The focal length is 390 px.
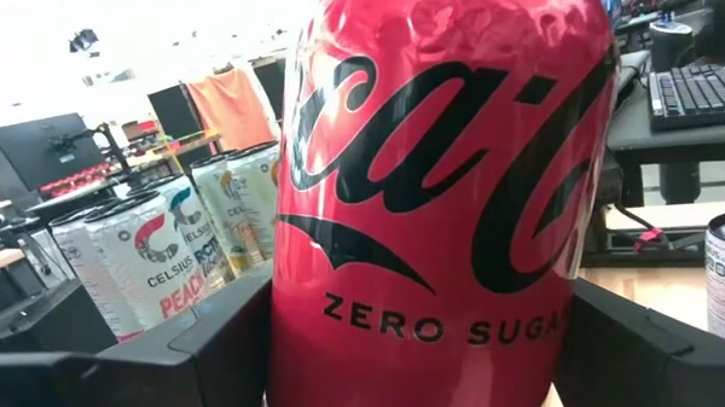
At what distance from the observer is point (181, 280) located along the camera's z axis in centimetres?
30.1

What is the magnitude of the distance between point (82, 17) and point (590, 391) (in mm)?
5184

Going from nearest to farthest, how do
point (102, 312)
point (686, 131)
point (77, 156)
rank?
point (102, 312) → point (686, 131) → point (77, 156)

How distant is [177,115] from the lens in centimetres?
440.3

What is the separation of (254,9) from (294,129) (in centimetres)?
520.1

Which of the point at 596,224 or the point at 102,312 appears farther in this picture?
the point at 596,224

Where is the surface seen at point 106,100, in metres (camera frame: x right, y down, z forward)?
(-2.715, -1.092, 4.182)

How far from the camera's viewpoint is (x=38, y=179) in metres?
2.538

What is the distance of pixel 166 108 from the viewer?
14.291ft

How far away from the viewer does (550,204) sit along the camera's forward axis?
66mm

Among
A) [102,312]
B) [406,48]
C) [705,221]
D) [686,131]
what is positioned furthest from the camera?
[686,131]

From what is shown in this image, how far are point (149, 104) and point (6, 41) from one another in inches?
48.97

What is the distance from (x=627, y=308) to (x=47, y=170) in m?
3.322

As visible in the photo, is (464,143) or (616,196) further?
(616,196)

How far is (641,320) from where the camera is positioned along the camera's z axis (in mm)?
68

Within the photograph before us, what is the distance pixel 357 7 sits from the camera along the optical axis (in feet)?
0.209

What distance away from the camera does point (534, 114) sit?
0.201ft

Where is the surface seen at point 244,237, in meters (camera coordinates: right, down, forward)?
(-0.127, 0.037, 0.424)

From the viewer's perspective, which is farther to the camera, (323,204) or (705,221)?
(705,221)

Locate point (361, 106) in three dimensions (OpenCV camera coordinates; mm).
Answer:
(0, -16, 65)

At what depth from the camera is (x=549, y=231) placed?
0.219 ft

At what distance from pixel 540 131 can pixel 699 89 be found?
1.028 metres

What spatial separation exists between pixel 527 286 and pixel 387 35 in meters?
0.049
